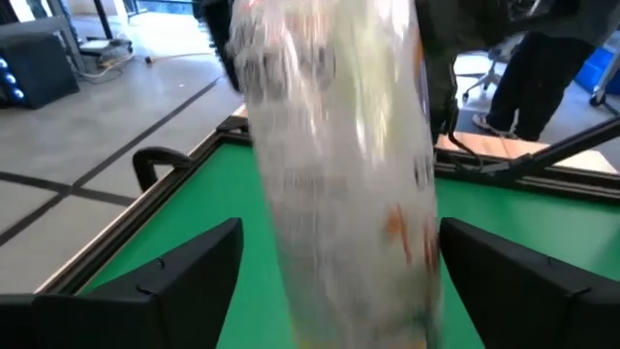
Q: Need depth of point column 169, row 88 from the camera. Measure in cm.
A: Around 302.1 cm
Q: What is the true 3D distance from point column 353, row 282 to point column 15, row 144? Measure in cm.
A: Around 290.6 cm
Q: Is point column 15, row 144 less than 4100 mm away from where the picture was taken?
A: Yep
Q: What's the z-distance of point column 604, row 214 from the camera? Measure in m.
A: Around 0.462 m
